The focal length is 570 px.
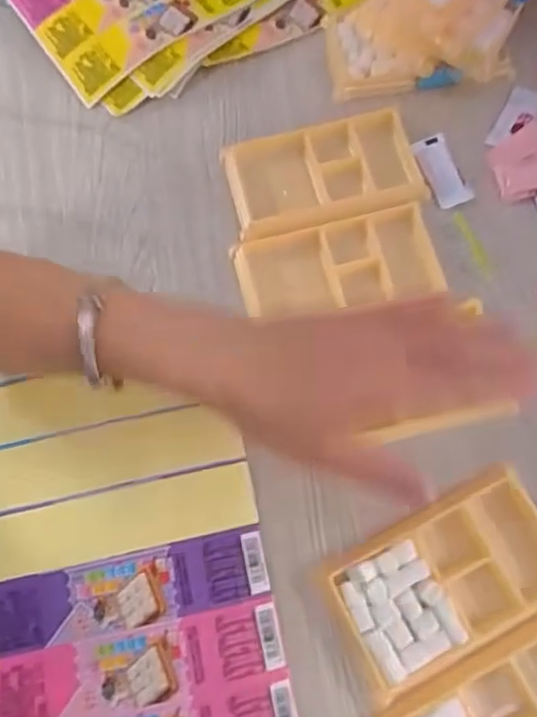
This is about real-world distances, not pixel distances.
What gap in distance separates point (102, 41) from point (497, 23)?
0.297 m

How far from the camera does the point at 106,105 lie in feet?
1.453

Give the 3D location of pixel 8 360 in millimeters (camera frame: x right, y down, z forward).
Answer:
(-139, 1, 303)

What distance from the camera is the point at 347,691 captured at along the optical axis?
1.028ft

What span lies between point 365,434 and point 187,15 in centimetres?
37.2

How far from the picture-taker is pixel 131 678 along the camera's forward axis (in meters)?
0.315

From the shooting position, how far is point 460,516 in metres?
0.330

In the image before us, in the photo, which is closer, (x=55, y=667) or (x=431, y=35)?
(x=55, y=667)

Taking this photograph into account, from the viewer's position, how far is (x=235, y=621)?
0.319 meters

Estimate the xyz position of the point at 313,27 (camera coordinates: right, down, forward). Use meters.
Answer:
(0.037, -0.270, 0.464)

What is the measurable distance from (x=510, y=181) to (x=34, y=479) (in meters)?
0.382

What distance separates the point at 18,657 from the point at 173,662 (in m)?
0.090

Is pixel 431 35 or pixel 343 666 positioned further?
pixel 431 35

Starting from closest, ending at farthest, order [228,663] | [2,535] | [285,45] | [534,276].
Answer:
[228,663] < [2,535] < [534,276] < [285,45]

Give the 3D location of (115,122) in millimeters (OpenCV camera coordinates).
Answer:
(-118, -183, 439)

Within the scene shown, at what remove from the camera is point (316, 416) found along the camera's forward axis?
0.879 ft

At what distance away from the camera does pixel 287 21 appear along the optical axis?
1.527 feet

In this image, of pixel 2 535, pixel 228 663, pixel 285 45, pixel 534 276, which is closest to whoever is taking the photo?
pixel 228 663

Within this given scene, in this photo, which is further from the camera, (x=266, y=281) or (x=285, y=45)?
(x=285, y=45)

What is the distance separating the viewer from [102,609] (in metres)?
0.326

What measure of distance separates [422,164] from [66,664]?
1.328 ft

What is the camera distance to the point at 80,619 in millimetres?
326

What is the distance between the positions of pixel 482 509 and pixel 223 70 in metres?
0.374
